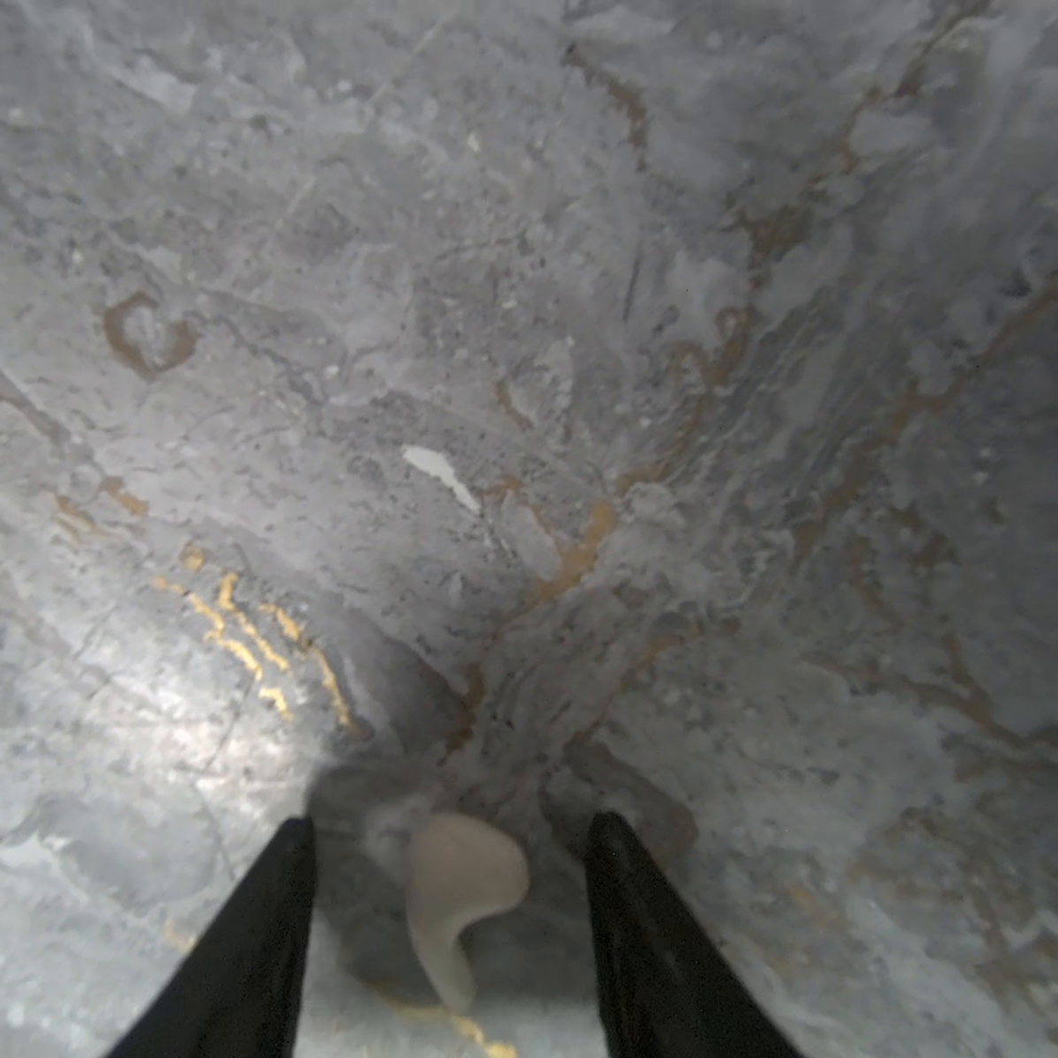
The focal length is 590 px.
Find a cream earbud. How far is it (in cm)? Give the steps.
Location: (458, 888)
Opposite edges: (420, 965), (489, 823)
Apparent size = sqrt((489 - 420)^2 + (965 - 823)^2) = 158 px
Physical size: about 2.5 cm
Depth = focal length * physical size / apparent size = 590 * 2.5 / 158 = 9.3 cm
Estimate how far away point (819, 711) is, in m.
0.096
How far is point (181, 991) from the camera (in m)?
0.060
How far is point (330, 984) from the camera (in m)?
0.099
